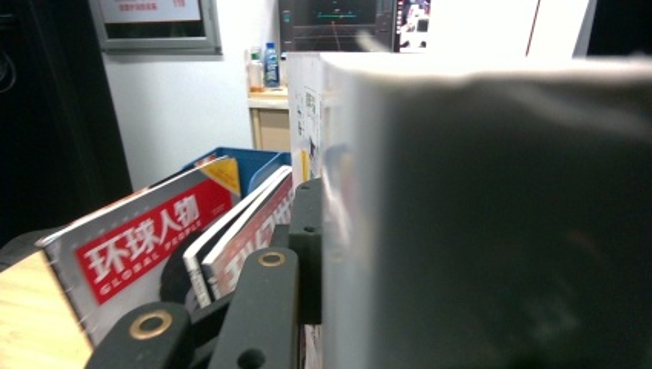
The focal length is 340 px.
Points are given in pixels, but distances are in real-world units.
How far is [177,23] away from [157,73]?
0.26 m

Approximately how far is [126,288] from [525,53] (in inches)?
69.20

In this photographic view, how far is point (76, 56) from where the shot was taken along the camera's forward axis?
136.5cm

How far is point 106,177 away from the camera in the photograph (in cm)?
158.4

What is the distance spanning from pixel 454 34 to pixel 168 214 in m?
1.61

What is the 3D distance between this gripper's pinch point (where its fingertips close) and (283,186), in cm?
22.9

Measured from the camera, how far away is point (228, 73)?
1505mm

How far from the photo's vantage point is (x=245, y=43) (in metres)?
1.45

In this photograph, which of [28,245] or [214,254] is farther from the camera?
[28,245]

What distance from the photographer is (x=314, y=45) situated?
68.74 inches

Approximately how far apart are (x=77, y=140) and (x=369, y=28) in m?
1.44

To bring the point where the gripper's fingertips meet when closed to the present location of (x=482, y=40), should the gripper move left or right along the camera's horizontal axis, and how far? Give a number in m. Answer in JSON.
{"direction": "right", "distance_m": 0.714}

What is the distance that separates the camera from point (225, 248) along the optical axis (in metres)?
0.23

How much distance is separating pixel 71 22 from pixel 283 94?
0.88m

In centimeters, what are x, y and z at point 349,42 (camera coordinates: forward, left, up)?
(169.9, -12.8, 72.5)

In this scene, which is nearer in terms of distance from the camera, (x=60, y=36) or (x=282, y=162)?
(x=282, y=162)

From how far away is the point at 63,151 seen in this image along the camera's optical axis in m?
1.47

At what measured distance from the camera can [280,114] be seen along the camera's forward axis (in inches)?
61.07

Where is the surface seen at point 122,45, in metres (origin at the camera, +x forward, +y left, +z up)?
(1.556, 0.950, 0.653)

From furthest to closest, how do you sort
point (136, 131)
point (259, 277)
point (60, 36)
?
point (136, 131), point (60, 36), point (259, 277)

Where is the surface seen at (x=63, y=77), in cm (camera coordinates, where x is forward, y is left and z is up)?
(136.2, 107.2, 43.9)

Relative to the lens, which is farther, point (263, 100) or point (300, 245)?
point (263, 100)

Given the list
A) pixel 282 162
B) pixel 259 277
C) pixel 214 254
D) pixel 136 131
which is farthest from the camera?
pixel 136 131

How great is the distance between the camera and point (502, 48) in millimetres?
1512

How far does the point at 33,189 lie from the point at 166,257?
5.455ft

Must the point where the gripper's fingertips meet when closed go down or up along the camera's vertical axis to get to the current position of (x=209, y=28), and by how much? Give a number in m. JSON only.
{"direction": "up", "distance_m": 0.678}

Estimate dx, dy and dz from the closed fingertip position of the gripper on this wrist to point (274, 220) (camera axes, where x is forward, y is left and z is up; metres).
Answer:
(0.197, 0.055, -0.027)
